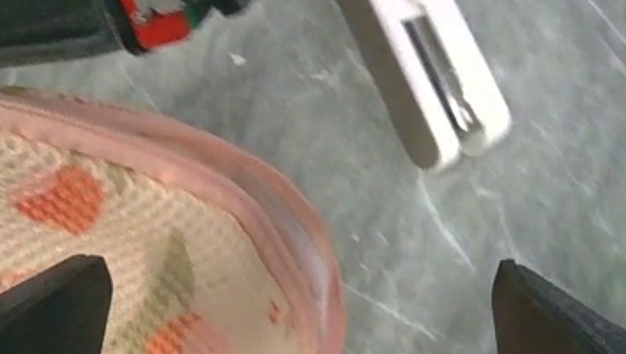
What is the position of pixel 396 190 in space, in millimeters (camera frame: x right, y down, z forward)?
(36, 6, 328)

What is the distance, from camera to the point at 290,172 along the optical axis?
0.317 meters

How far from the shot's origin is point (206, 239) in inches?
6.66

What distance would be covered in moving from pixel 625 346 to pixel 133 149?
0.101m

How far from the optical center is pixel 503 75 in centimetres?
35.4

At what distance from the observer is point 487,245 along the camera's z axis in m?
0.333

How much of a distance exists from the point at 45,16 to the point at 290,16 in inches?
8.15

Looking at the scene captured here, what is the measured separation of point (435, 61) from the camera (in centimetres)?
31.7

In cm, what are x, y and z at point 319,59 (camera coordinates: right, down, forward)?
(0.3, -5.1, 33.1)

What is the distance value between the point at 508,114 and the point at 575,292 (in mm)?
88

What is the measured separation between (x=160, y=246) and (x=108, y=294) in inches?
0.65

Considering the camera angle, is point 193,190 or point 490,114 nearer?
point 193,190

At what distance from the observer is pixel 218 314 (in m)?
0.179

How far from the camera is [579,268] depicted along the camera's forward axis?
1.122 feet

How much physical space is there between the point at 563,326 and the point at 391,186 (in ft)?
0.728

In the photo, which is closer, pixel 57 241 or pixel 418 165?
pixel 57 241

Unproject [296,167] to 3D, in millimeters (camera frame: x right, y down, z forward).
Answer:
(-7, -4, 318)

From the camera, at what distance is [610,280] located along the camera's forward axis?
34.5 centimetres

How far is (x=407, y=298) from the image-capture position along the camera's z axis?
31.8 cm

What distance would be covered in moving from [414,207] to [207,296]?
168mm
